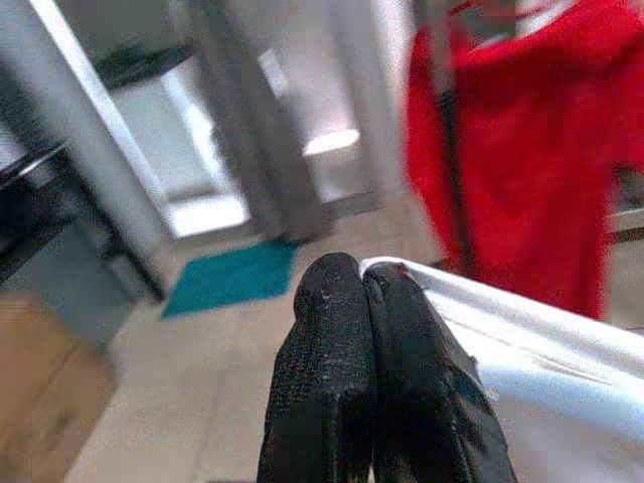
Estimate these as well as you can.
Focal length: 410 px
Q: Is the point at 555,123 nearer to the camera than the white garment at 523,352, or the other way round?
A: the white garment at 523,352
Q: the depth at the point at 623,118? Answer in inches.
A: about 15 inches
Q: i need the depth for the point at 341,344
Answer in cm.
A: about 6 centimeters
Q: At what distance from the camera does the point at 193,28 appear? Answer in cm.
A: about 109 centimeters
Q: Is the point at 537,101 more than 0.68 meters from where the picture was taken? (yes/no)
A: no
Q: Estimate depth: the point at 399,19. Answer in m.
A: about 0.86 meters
